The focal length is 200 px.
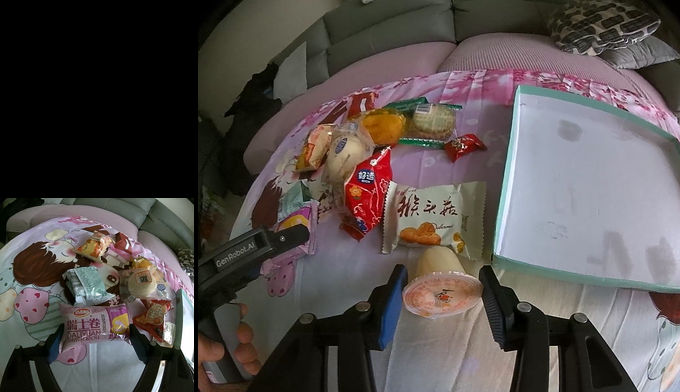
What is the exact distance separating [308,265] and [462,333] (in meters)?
0.175

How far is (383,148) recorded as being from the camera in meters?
0.242

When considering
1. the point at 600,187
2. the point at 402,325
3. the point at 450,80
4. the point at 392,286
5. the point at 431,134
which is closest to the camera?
the point at 392,286

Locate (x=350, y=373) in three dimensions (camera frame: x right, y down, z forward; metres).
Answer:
(-0.027, 0.051, 0.035)

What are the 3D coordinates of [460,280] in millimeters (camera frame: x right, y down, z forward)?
(11, 43, 95)

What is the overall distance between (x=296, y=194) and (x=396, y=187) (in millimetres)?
152

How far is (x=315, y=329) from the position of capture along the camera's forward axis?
0.053m

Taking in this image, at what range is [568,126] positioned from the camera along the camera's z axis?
19.6cm

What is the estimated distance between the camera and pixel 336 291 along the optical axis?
14.9 centimetres

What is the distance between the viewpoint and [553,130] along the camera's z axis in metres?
0.197

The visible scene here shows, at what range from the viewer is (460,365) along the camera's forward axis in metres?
0.094

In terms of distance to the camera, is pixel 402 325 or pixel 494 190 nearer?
pixel 402 325

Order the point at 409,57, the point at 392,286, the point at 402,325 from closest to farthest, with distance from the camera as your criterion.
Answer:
the point at 392,286, the point at 402,325, the point at 409,57

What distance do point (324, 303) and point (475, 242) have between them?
15.2 centimetres

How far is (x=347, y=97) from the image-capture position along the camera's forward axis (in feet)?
1.361

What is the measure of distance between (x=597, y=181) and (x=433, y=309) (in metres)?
0.185

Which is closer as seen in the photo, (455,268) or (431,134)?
(455,268)

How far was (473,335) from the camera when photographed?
0.349 ft

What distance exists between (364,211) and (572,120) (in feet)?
0.869

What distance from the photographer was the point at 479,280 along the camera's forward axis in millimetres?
106

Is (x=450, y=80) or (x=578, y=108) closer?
(x=578, y=108)

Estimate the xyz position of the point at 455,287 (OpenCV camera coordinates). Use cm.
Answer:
(0.9, 4.9, 9.8)

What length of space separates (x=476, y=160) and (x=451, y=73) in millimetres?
284
